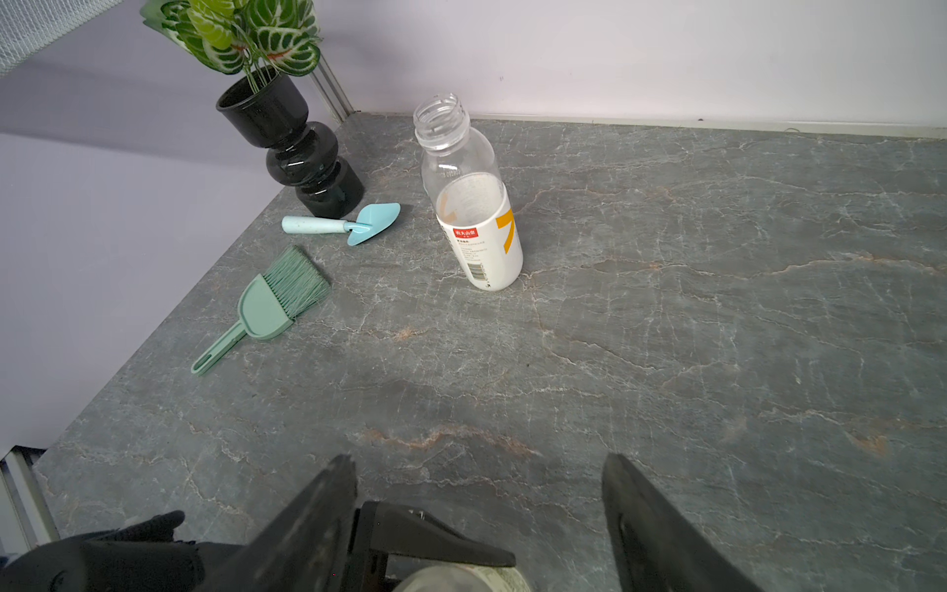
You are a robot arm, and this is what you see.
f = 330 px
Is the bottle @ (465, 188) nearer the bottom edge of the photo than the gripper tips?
no
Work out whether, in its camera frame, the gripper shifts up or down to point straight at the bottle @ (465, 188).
up
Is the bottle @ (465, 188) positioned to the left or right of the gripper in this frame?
left
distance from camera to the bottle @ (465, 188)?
about 10.4 in
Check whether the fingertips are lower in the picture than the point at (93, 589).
no
